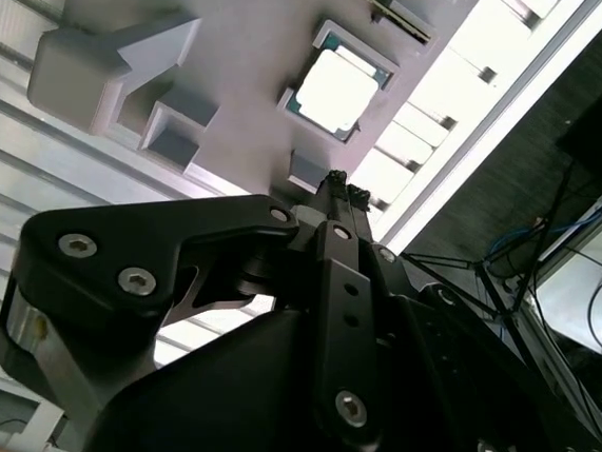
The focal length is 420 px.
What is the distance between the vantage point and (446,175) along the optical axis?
32.3 centimetres

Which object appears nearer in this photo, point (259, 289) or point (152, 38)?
point (259, 289)

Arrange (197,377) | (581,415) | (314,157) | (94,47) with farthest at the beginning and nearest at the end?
(581,415)
(314,157)
(94,47)
(197,377)

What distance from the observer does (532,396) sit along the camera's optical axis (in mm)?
90

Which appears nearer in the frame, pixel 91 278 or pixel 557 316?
pixel 91 278

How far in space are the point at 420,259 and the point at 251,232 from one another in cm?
130.3

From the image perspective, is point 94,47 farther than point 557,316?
No

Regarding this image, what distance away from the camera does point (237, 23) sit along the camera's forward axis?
265 mm

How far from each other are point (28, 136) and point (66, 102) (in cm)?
20.2

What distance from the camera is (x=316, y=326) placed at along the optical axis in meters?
0.080

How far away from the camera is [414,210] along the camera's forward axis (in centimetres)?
34.0

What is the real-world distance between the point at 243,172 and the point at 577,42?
9.58 inches

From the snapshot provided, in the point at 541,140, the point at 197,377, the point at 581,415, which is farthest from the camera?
the point at 541,140

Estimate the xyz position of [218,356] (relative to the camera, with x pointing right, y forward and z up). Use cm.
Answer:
(-1.4, 7.1, -2.2)

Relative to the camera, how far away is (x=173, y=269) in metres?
0.080

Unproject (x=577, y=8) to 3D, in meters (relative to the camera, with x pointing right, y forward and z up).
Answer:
(0.174, 0.261, 0.137)

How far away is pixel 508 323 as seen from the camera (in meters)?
1.033

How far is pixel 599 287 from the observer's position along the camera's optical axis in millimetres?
1252

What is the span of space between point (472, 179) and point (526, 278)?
13.18 inches

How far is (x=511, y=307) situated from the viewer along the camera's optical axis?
3.444 ft

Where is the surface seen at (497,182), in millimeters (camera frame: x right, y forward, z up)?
(588, 1246, 130)

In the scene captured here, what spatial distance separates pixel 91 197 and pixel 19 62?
106 millimetres

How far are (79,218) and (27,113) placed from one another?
11.28 inches
